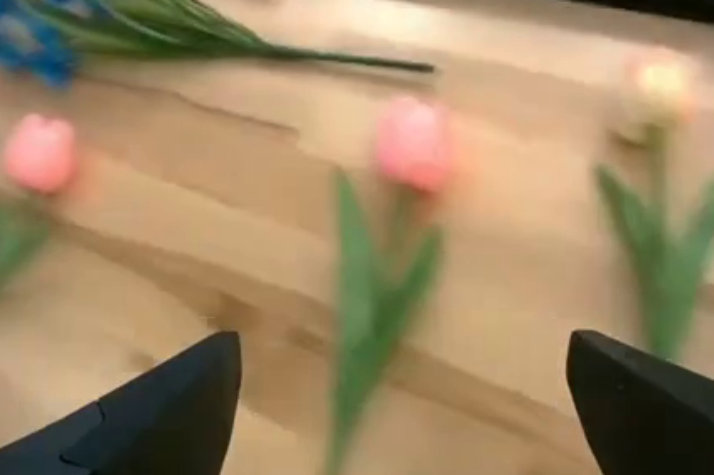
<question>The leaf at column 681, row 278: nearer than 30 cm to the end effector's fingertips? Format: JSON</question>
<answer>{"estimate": true}</answer>
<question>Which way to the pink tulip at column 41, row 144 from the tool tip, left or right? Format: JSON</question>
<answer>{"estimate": "left"}</answer>
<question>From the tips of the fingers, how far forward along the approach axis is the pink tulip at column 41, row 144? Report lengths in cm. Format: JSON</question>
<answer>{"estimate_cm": 22.6}</answer>
